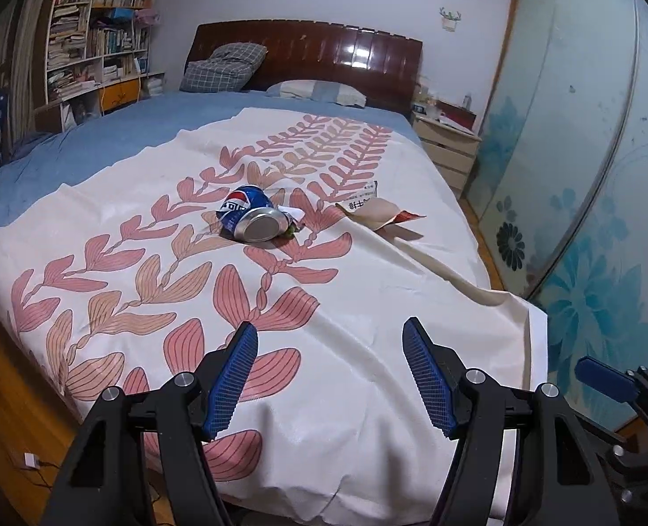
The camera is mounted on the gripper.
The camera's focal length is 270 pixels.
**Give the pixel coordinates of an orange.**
Not visible

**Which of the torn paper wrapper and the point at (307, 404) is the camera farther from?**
torn paper wrapper

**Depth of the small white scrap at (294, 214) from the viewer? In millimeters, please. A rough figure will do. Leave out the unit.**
363

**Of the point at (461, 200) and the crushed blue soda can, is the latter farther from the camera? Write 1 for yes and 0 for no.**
0

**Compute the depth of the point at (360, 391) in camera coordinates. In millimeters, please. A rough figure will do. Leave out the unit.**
168

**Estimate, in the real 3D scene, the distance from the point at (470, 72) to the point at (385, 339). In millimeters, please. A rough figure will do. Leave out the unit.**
2245

